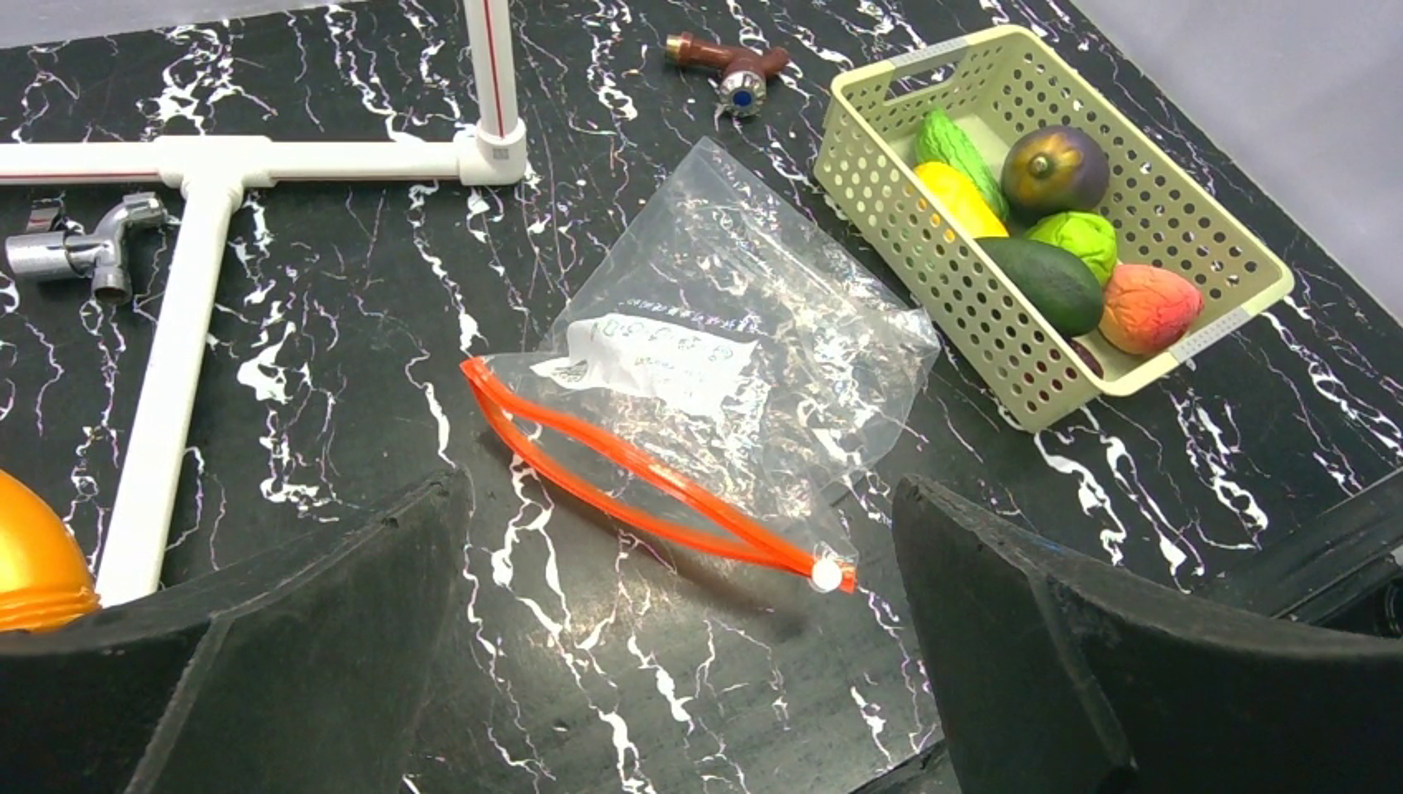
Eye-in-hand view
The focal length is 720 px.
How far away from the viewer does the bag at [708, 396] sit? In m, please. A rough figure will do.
0.36 m from the camera.

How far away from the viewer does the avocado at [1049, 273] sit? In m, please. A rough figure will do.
0.45 m from the camera.

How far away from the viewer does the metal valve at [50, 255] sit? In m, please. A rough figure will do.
0.43 m from the camera.

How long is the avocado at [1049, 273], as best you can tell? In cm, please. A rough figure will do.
Estimated 7 cm.

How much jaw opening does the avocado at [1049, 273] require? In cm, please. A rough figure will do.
4 cm or so.

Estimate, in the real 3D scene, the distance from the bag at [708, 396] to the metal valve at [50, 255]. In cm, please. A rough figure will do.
Estimated: 41 cm.

